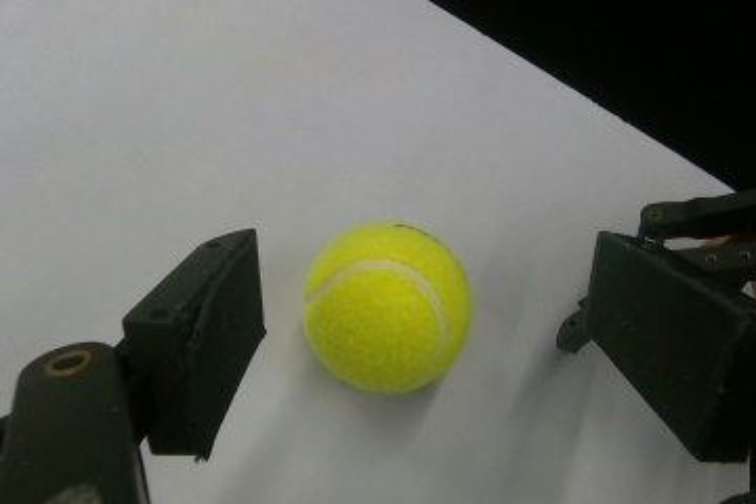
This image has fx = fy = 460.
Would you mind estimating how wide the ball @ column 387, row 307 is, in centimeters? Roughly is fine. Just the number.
6

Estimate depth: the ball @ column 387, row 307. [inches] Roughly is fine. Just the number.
6

